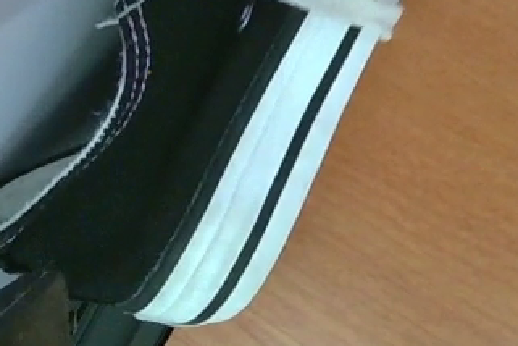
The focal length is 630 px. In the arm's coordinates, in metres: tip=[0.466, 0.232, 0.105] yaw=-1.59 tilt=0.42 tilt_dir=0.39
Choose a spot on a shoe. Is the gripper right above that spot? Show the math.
Shoe: pixel (204, 136)
Going straight down, the gripper lands at: (356, 189)
Gap right in the image ≈ -0.033 m
Gap up in the image ≈ 0.019 m
Image right, in the arm's axes = (cos(yaw), sin(yaw)) = (cos(-1.59), sin(-1.59)) = (-0.019, -1.000)
Image up, in the arm's axes = (-sin(yaw), cos(yaw)) = (1.000, -0.019)
Move = gap right · image right + gap up · image up = -0.033 · (-0.019, -1.000) + 0.019 · (1.000, -0.019) = (0.020, 0.033) m
Target = tip + move = (0.466, 0.232) + (0.020, 0.033) = (0.486, 0.265) m
Length of the move = √(0.020² + 0.033²) = 0.039 m
Lined up (within 0.02 m)? 0.039 ≥ 0.02, so no
